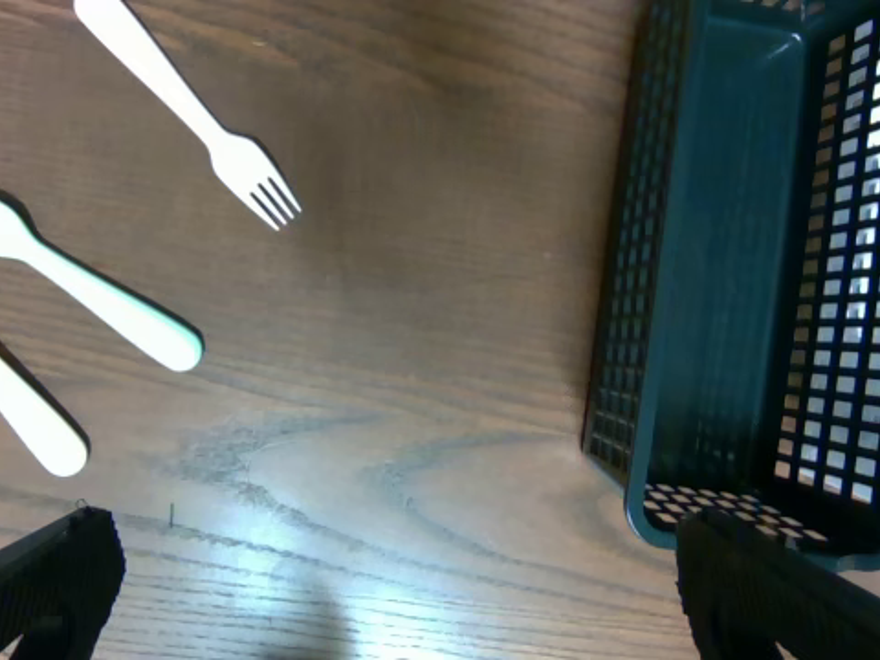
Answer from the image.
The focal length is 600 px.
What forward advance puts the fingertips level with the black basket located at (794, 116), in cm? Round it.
Roughly 29 centimetres.
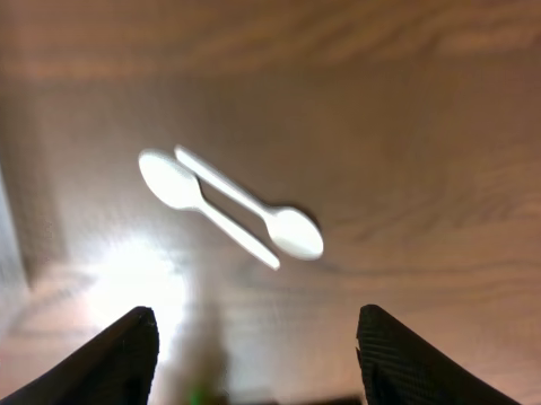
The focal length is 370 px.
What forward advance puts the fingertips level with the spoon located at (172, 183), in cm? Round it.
Roughly 24 centimetres.
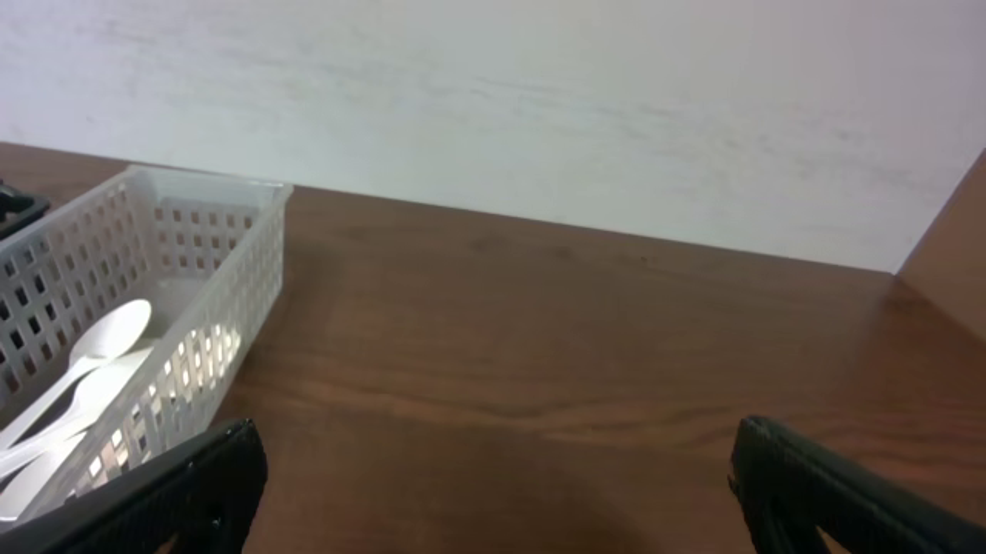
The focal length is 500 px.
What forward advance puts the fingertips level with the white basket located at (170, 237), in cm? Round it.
Roughly 29 centimetres.
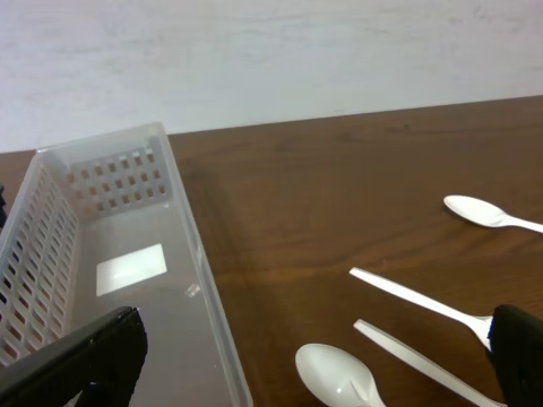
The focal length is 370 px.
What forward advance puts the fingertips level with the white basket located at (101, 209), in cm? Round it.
Roughly 29 centimetres.
